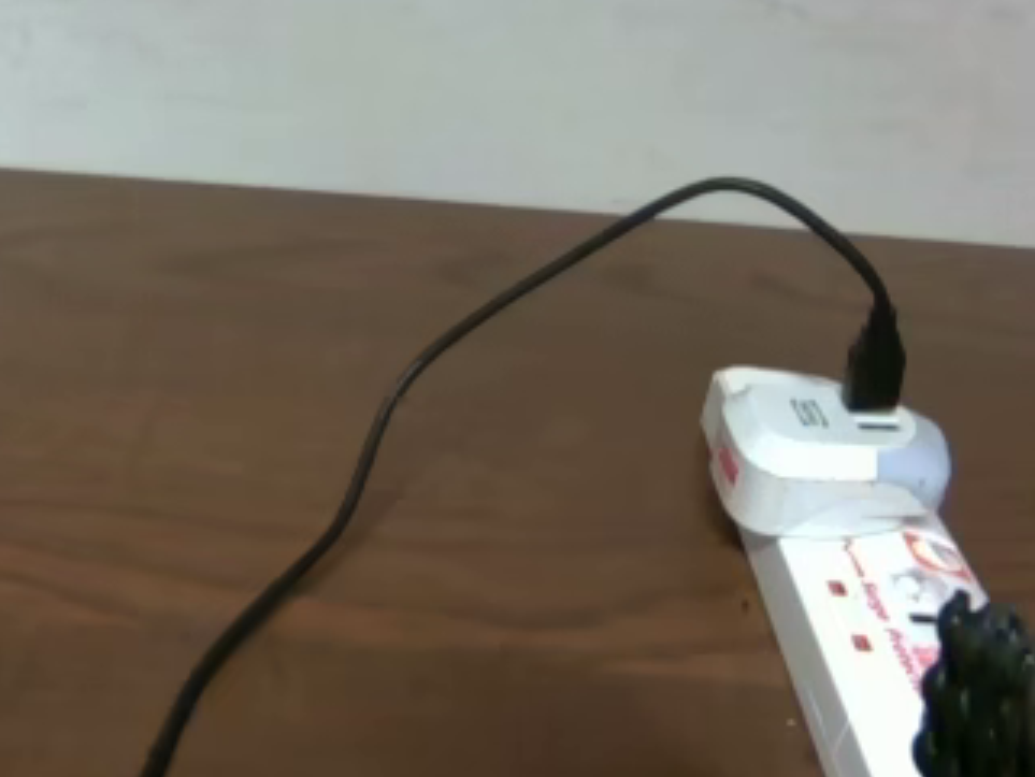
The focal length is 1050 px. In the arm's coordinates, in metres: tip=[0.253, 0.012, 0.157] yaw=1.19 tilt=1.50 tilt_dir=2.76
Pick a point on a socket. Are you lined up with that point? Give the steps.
Socket: at (856, 681)
Where the gripper would land if it went straight down: below the image
Error right in the image ~ 0.133 m
Error up in the image ~ 0.142 m
Image right, in the arm's axes = (cos(yaw), sin(yaw)) = (cos(1.19), sin(1.19)) = (0.372, 0.928)
Image up, in the arm's axes = (-sin(yaw), cos(yaw)) = (-0.928, 0.372)
Move = error right * image right + error up * image up = 0.133 * (0.372, 0.928) + 0.142 * (-0.928, 0.372) = (-0.082, 0.176) m
Goal = tip + move = (0.253, 0.012) + (-0.082, 0.176) = (0.171, 0.188) m
Distance to move = sqrt((-0.082)**2 + 0.176**2) = 0.194 m
Lined up (within 0.02 m)? 0.194 >= 0.02, so no
